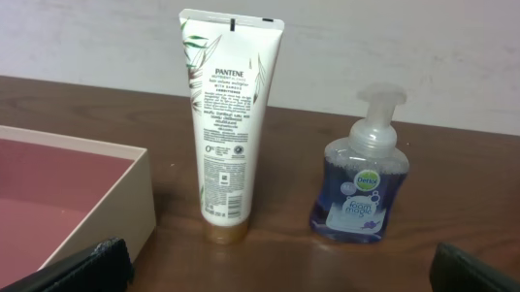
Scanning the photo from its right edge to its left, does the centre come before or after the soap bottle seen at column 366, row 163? after
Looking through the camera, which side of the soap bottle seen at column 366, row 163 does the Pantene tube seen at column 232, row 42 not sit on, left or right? right
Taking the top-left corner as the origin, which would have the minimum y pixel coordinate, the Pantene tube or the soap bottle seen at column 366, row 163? the Pantene tube
